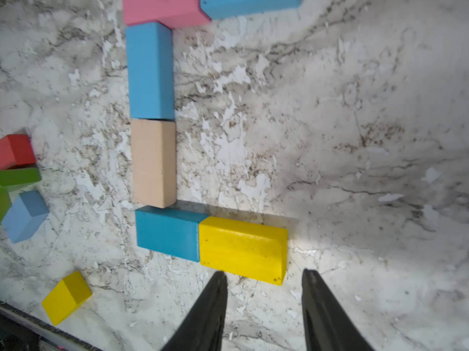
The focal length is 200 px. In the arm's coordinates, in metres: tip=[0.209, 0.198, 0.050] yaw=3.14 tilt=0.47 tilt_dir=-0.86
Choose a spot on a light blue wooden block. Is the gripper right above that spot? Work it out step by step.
Light blue wooden block: at (150, 71)
Where the gripper would land: (276, 251)
Error right in the image ≈ -0.088 m
Error up in the image ≈ 0.106 m
Image right, in the arm's axes = (cos(yaw), sin(yaw)) = (cos(3.14), sin(3.14)) = (-1.000, 0.002)
Image up, in the arm's axes = (-sin(yaw), cos(yaw)) = (-0.002, -1.000)
Move = error right × image right + error up × image up = -0.088 × (-1.000, 0.002) + 0.106 × (-0.002, -1.000) = (0.088, -0.106) m
New position = tip + move = (0.209, 0.198) + (0.088, -0.106) = (0.297, 0.092) m
Distance to move = √(0.088² + (-0.106)²) = 0.138 m
Lined up (within 0.02 m)? 0.138 ≥ 0.02, so no
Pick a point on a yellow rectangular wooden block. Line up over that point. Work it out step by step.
Yellow rectangular wooden block: at (243, 249)
Where the gripper would land: (276, 251)
Error right in the image ≈ -0.022 m
Error up in the image ≈ -0.003 m
Image right, in the arm's axes = (cos(yaw), sin(yaw)) = (cos(3.14), sin(3.14)) = (-1.000, 0.002)
Image up, in the arm's axes = (-sin(yaw), cos(yaw)) = (-0.002, -1.000)
Move = error right × image right + error up × image up = -0.022 × (-1.000, 0.002) + (-0.003) × (-0.002, -1.000) = (0.022, 0.003) m
New position = tip + move = (0.209, 0.198) + (0.022, 0.003) = (0.231, 0.201) m
Distance to move = √(0.022² + 0.003²) = 0.022 m
Lined up before the move (within 0.02 m)? 0.022 ≥ 0.02, so no
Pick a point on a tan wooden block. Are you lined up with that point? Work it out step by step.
Tan wooden block: at (153, 162)
Where the gripper would land: (276, 251)
Error right in the image ≈ -0.092 m
Error up in the image ≈ 0.048 m
Image right, in the arm's axes = (cos(yaw), sin(yaw)) = (cos(3.14), sin(3.14)) = (-1.000, 0.002)
Image up, in the arm's axes = (-sin(yaw), cos(yaw)) = (-0.002, -1.000)
Move = error right × image right + error up × image up = -0.092 × (-1.000, 0.002) + 0.048 × (-0.002, -1.000) = (0.092, -0.048) m
New position = tip + move = (0.209, 0.198) + (0.092, -0.048) = (0.301, 0.150) m
Distance to move = √(0.092² + (-0.048)²) = 0.104 m
Lined up (within 0.02 m)? 0.104 ≥ 0.02, so no
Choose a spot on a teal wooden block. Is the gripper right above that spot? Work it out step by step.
Teal wooden block: at (169, 233)
Where the gripper would land: (276, 251)
Error right in the image ≈ -0.082 m
Error up in the image ≈ -0.001 m
Image right, in the arm's axes = (cos(yaw), sin(yaw)) = (cos(3.14), sin(3.14)) = (-1.000, 0.002)
Image up, in the arm's axes = (-sin(yaw), cos(yaw)) = (-0.002, -1.000)
Move = error right × image right + error up × image up = -0.082 × (-1.000, 0.002) + (-0.001) × (-0.002, -1.000) = (0.082, 0.001) m
New position = tip + move = (0.209, 0.198) + (0.082, 0.001) = (0.291, 0.199) m
Distance to move = √(0.082² + 0.001²) = 0.082 m
Lined up (within 0.02 m)? 0.082 ≥ 0.02, so no
